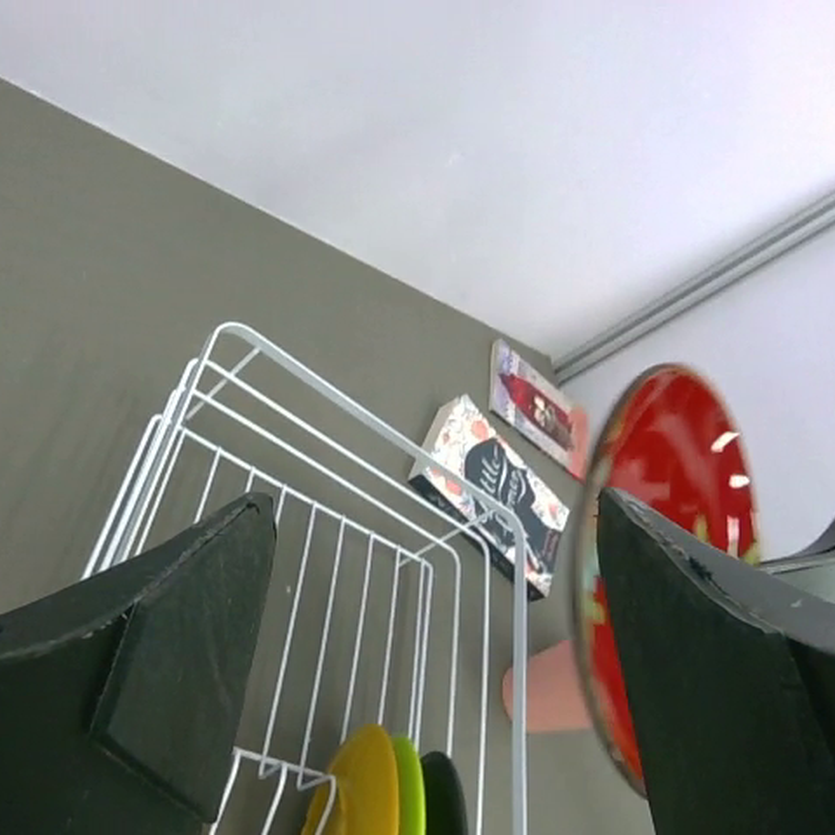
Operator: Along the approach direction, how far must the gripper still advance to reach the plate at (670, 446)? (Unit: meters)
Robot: Approximately 0.089 metres.
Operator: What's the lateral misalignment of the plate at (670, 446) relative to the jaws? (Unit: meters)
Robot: 0.097 metres to the right, approximately.
